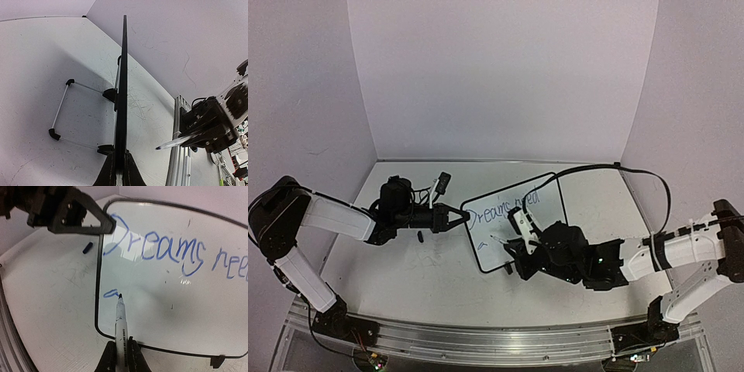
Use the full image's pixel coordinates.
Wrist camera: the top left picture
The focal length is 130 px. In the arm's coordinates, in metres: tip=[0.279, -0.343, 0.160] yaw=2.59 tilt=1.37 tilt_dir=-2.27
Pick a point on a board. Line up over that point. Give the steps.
Board: pixel (123, 77)
Going straight down, the gripper lands at: (67, 179)
Gap right in the image ~ -0.023 m, after correcting for the viewing angle (in raw pixels, the point is right of the landing spot)
Gap up in the image ~ 0.047 m
Image right, in the arm's axes = (cos(yaw), sin(yaw)) = (cos(2.59), sin(2.59)) = (-0.852, 0.524)
Image up, in the arm's axes = (-sin(yaw), cos(yaw)) = (-0.524, -0.852)
Move = gap right * image right + gap up * image up = -0.023 * (-0.852, 0.524) + 0.047 * (-0.524, -0.852) = (-0.005, -0.052) m
Target = tip + move = (0.279, -0.343) + (-0.005, -0.052) = (0.274, -0.395) m
Length of the move = sqrt((-0.005)**2 + (-0.052)**2) = 0.052 m
Lined up to begin with (within 0.02 m)? 0.052 >= 0.02, so no
